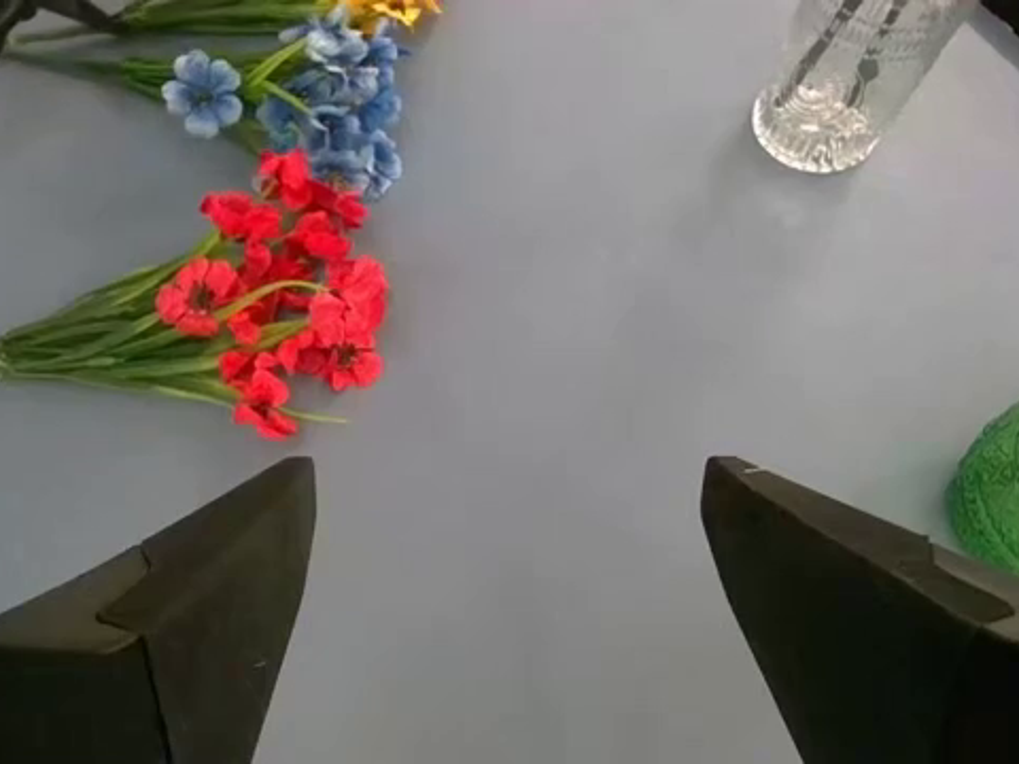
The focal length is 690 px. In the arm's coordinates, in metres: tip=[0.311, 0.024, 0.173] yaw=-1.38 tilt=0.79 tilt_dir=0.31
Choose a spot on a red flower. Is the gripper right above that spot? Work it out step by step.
Red flower: at (202, 287)
Going straight down, the gripper lands at: (542, 613)
Gap right in the image ≈ -0.140 m
Gap up in the image ≈ 0.129 m
Image right, in the arm's axes = (cos(yaw), sin(yaw)) = (cos(-1.38), sin(-1.38)) = (0.190, -0.982)
Image up, in the arm's axes = (-sin(yaw), cos(yaw)) = (0.982, 0.190)
Move = gap right × image right + gap up × image up = -0.140 × (0.190, -0.982) + 0.129 × (0.982, 0.190) = (0.100, 0.162) m
New position = tip + move = (0.311, 0.024) + (0.100, 0.162) = (0.411, 0.186) m
Distance to move = √(0.100² + 0.162²) = 0.190 m
Lined up (within 0.02 m)? 0.190 ≥ 0.02, so no
